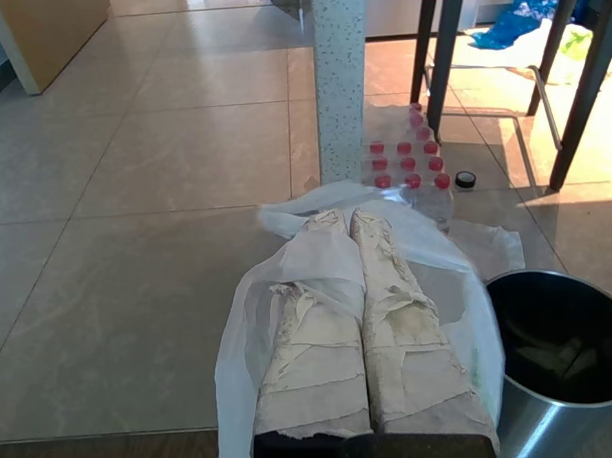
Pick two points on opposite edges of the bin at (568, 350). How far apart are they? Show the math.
Physical size ~ 21.7 cm
Edges: (564, 274), (575, 449)
Size in pixels = sqrt((575 - 564)**2 + (449 - 274)**2) = 175 px
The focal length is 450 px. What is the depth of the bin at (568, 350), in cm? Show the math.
Distance = focal length * physical size / size in pixels = 450 * 21.7 / 175 = 55.8 cm
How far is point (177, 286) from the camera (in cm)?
102.2
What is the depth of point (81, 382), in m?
0.854
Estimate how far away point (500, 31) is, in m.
1.956
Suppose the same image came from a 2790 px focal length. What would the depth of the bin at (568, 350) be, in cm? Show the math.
Distance = focal length * physical size / size in pixels = 2790 * 21.7 / 175 = 346.0 cm
